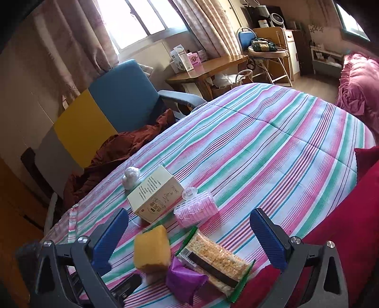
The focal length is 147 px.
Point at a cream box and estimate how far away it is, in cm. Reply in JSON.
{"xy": [155, 199], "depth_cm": 24.8}
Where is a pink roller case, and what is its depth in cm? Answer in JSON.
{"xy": [196, 209], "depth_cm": 21.0}
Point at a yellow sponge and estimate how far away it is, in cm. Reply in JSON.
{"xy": [151, 251], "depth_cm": 18.7}
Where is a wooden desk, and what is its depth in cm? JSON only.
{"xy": [206, 68], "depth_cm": 83.6}
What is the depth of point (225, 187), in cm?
25.2
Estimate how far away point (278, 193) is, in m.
0.20
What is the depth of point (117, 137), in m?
0.56
